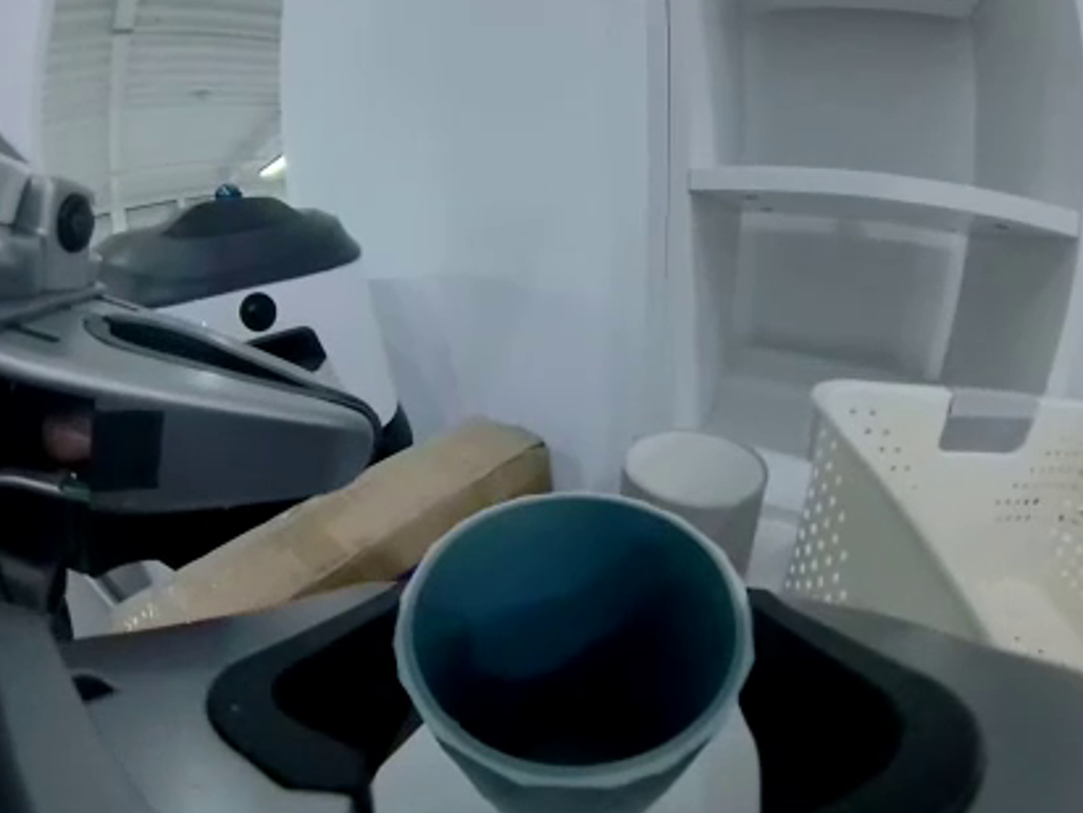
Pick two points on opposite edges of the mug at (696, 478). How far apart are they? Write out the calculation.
Real size ≈ 8.1 cm
Opposite edges: (641, 440), (758, 520)
Size in the image = sqrt((758 - 641)^2 + (520 - 440)^2) = 142 px
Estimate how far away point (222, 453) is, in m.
0.071
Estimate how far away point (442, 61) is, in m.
0.578
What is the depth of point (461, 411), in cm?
88.7
